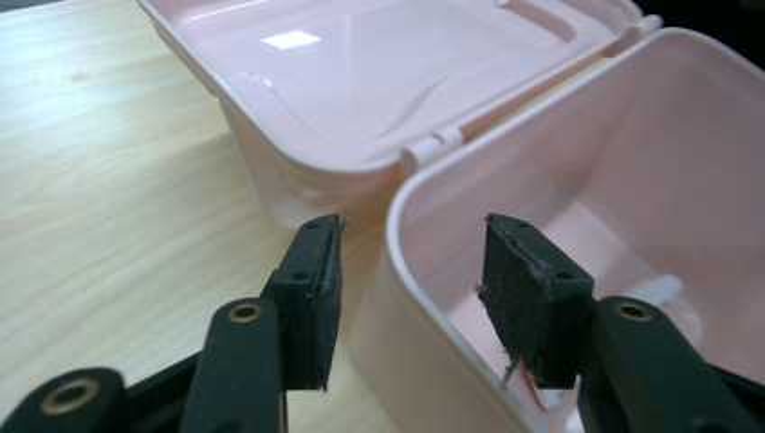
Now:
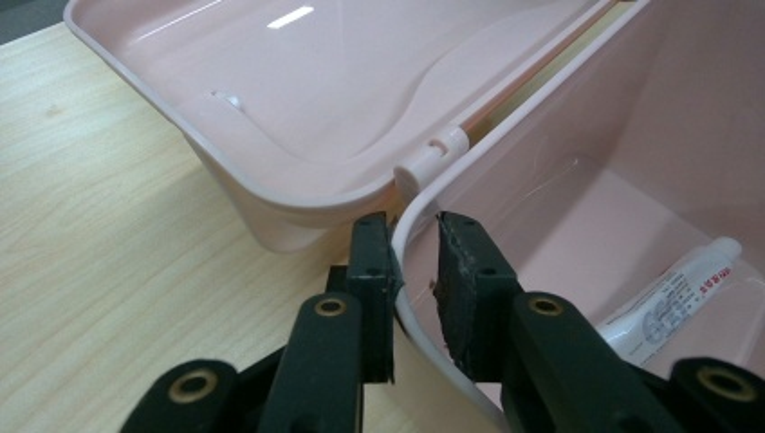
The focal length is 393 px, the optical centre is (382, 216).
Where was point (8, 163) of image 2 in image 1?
[29, 118]
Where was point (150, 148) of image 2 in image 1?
[170, 125]
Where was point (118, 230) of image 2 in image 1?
[131, 196]
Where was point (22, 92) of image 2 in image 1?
[50, 54]
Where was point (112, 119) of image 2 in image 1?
[136, 93]
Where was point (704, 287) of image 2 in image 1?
hidden
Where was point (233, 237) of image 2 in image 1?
[241, 217]
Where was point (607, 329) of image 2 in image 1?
hidden
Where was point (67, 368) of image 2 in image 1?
[69, 319]
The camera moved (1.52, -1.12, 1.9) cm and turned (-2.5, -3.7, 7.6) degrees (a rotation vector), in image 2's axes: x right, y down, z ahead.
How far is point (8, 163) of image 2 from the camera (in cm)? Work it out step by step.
In image 1: (29, 118)
Lens distortion: small
Corrected for the turn = (29, 118) rotated by (2.5, 3.7, -7.6) degrees = (59, 149)
Parallax in x = 59 - 8 = 51 px
Pixels from centre = 59 - 382 = -323 px
Depth = (focal length × move right - pixels from centre × move ahead) / parallax = (393 × 1.52 - (-323) × 1.9) / 51 = (597.36 - (-613.7)) / 51 = 1211.06 / 51 = 23.7 cm
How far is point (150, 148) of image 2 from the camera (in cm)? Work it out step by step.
In image 1: (170, 125)
Lens distortion: small
Corrected for the turn = (170, 125) rotated by (2.5, 3.7, -7.6) degrees = (189, 137)
Parallax in x = 189 - 150 = 39 px
Pixels from centre = 189 - 382 = -193 px
Depth = (focal length × move right - pixels from centre × move ahead) / parallax = (393 × 1.52 - (-193) × 1.9) / 39 = (597.36 - (-366.7)) / 39 = 964.06 / 39 = 24.7 cm
